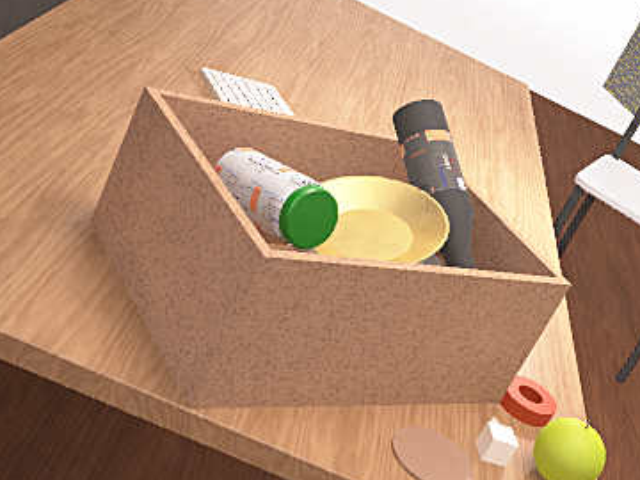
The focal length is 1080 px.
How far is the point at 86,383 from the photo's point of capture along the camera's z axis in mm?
998

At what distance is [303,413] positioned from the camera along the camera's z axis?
1063mm

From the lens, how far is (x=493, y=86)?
2.466 m

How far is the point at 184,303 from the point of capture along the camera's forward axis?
102.9 centimetres

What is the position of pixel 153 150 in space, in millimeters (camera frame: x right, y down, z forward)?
(-165, -90, 1105)

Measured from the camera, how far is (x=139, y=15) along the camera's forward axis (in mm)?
1841

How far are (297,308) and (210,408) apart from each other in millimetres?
124

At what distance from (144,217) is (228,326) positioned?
0.648 feet

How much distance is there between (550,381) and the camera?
1.334m

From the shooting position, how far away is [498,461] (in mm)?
1123

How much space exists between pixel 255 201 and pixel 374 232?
0.146 metres

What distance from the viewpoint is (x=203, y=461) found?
2.038 meters

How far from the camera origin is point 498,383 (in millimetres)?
1211

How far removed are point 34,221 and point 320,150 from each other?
329 millimetres

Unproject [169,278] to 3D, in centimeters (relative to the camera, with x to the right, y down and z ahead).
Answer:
(-14.2, 3.6, 105.5)

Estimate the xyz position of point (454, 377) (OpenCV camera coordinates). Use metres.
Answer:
(0.145, 0.149, 1.164)
